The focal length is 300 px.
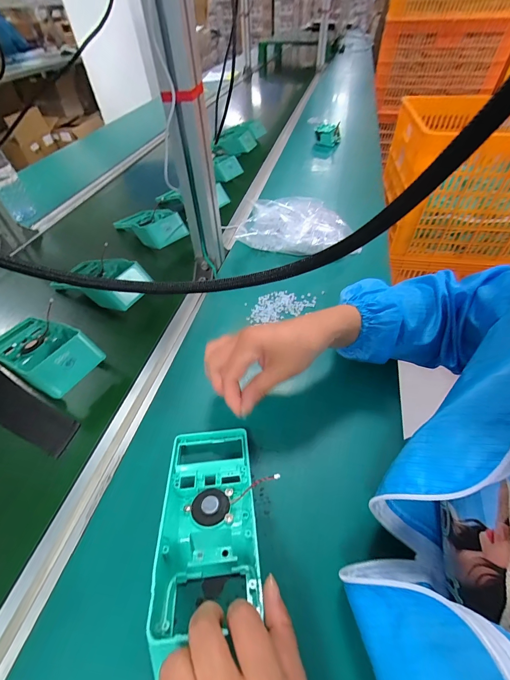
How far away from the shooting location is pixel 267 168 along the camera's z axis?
3.370 ft

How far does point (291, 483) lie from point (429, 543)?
0.127 meters

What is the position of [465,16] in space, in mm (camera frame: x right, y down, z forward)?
(1081, -1664, 1559)

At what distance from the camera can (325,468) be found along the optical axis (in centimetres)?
33.0

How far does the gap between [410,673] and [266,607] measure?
0.301 feet

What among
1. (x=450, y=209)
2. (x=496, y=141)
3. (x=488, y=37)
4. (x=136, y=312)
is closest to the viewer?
(x=136, y=312)

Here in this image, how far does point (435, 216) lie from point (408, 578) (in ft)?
3.630

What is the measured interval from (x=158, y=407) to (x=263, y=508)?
0.172m

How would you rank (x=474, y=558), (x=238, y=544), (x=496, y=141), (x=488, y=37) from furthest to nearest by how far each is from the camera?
1. (x=488, y=37)
2. (x=496, y=141)
3. (x=238, y=544)
4. (x=474, y=558)

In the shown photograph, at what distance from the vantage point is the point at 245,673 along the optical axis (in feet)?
0.555

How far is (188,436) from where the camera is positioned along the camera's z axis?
33.8cm

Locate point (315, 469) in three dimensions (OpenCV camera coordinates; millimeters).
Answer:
(65, 141, 330)

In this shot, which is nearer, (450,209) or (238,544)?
(238,544)

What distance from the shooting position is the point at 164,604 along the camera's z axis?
243 mm

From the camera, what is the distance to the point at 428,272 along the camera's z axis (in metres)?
1.171

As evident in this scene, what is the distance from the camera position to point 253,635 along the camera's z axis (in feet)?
0.601

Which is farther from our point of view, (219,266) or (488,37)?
(488,37)

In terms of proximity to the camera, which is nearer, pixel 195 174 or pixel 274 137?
pixel 195 174

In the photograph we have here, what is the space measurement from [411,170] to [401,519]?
1.099 meters

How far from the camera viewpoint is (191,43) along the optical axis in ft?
1.079

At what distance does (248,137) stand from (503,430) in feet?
3.352

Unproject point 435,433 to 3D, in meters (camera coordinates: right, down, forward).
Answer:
(0.138, 0.072, 0.231)

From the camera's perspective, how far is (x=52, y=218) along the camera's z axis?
2.535 feet
